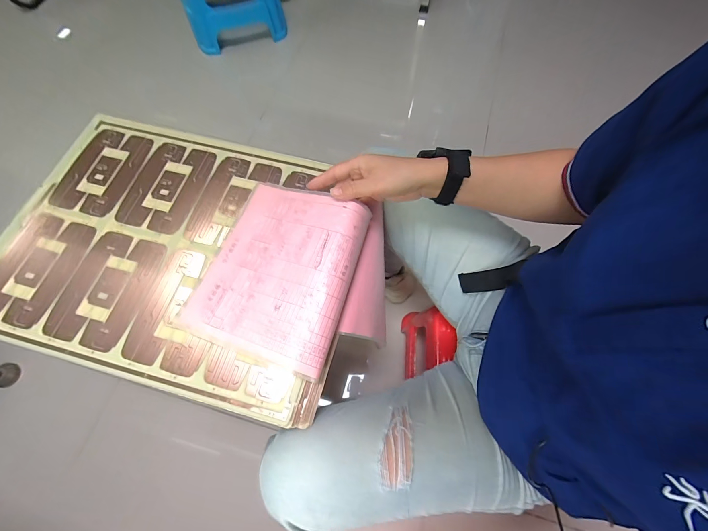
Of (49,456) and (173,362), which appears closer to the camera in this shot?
(173,362)

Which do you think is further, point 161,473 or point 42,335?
point 161,473

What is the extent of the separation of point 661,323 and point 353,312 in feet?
0.95

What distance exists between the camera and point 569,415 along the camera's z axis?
0.787 ft

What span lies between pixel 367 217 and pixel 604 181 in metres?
0.24

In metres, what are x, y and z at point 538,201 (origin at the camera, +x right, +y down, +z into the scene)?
(0.224, -0.077, 0.379)

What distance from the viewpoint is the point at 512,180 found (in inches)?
14.58

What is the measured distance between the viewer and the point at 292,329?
346 mm

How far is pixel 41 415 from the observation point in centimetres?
74.9

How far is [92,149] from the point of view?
0.47m

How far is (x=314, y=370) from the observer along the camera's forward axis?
33.9cm

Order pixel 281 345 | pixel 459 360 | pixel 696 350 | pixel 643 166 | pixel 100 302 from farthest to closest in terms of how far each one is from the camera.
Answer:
pixel 459 360
pixel 100 302
pixel 281 345
pixel 643 166
pixel 696 350

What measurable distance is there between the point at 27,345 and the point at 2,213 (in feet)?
3.31

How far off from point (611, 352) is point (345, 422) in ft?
0.89

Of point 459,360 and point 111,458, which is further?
point 111,458

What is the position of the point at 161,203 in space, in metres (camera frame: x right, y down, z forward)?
(-0.268, -0.087, 0.435)

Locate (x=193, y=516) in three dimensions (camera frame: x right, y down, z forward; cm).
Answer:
(-40.2, 62.8, 78.1)

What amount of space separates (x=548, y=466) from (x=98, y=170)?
0.68 meters

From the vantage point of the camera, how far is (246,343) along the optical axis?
0.35 meters

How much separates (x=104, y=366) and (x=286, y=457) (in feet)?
0.76

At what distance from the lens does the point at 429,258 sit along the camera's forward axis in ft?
1.67

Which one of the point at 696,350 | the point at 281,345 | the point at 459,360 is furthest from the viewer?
the point at 459,360

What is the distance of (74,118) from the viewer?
131.8 centimetres
